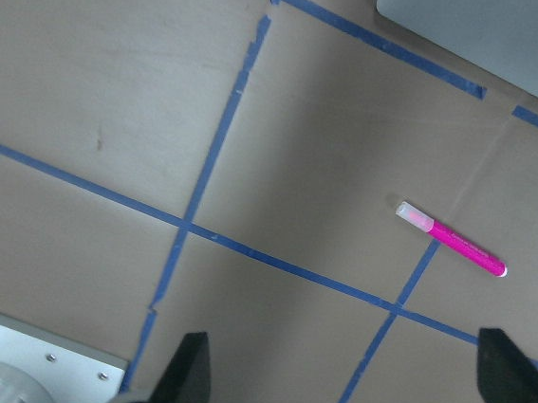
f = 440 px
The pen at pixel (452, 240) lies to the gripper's right.
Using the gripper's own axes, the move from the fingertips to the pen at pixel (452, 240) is 5.1 inches to the right, 1.3 inches down and 10.9 inches forward.
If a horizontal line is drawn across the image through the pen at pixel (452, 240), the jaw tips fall below it.
